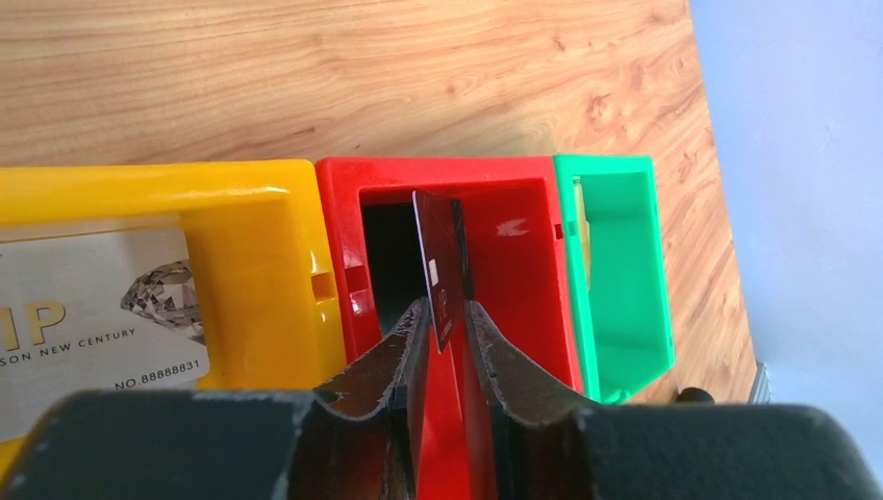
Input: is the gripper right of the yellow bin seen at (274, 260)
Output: Yes.
